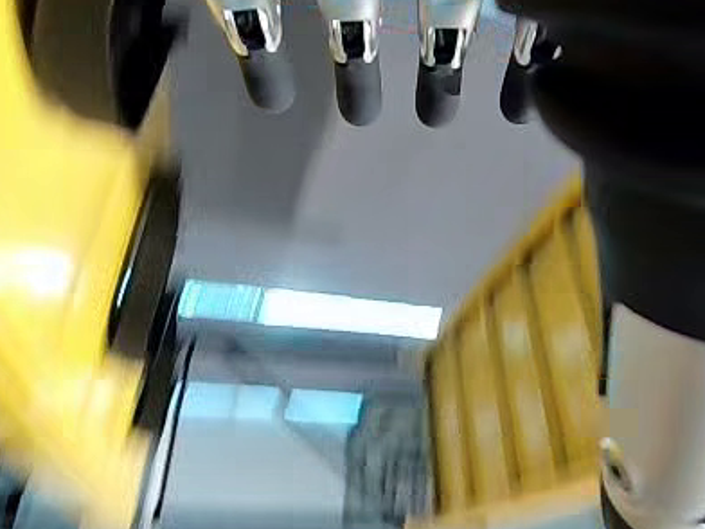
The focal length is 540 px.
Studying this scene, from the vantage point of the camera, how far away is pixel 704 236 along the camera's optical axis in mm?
67

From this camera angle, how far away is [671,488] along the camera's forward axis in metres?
0.10

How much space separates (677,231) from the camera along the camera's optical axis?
69 millimetres

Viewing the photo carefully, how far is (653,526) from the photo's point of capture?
0.12 meters

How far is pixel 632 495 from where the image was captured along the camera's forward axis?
11.6 cm

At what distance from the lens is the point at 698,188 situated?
6.1 cm

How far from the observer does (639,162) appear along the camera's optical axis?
64mm

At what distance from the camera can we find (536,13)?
6.4cm

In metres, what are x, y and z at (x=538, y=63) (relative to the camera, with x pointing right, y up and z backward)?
(0.067, 0.072, -0.188)

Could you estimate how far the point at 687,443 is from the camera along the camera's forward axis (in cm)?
8.8
